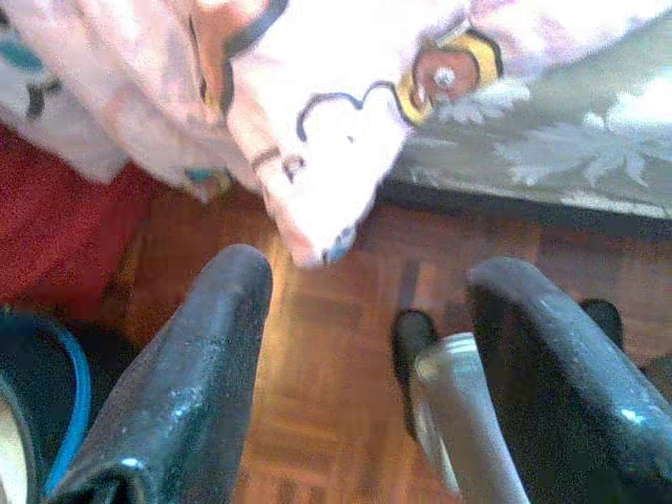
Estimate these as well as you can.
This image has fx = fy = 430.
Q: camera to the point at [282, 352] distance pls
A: approximately 67.2 cm
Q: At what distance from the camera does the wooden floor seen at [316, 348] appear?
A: approximately 66.8 cm
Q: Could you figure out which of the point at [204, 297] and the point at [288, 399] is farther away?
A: the point at [288, 399]
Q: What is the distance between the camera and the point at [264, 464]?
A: approximately 67.0 cm
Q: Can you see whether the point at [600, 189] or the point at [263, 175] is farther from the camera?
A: the point at [600, 189]
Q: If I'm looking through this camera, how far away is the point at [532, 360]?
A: approximately 7.1 cm
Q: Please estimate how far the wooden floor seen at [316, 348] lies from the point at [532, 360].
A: approximately 61.6 cm
